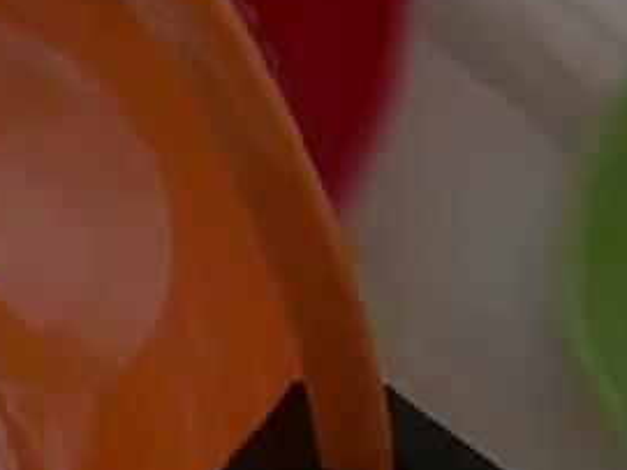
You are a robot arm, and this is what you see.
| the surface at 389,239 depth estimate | 34 cm. |
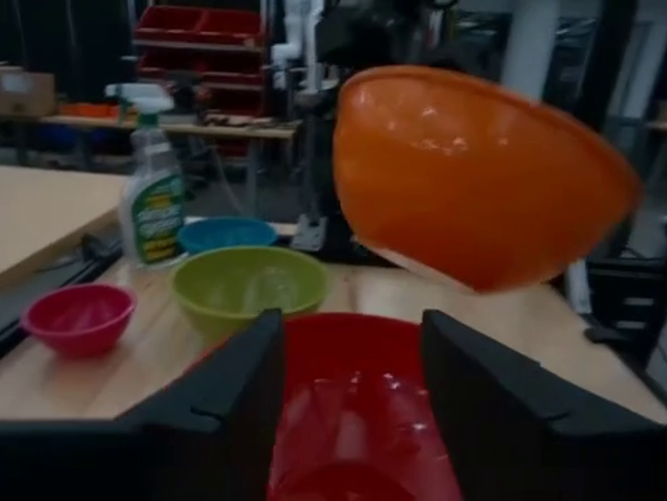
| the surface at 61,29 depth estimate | 328 cm. |
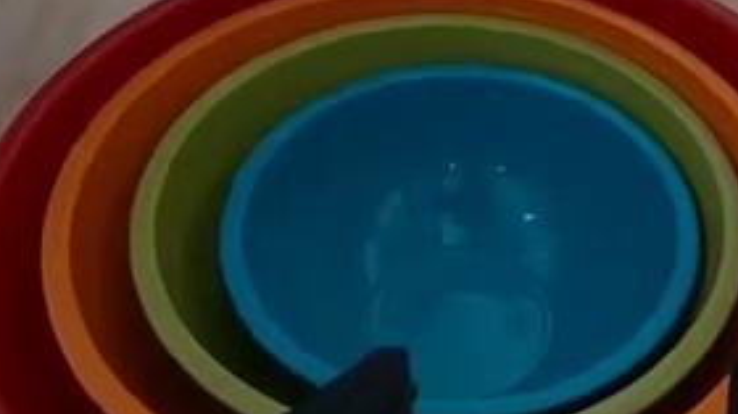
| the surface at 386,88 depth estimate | 31 cm. |
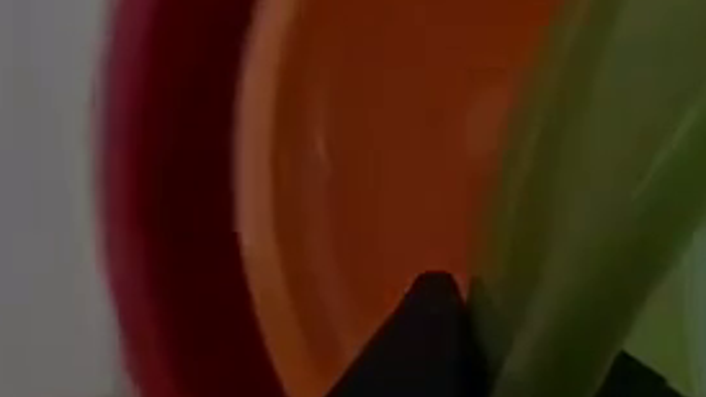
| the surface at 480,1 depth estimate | 20 cm. |
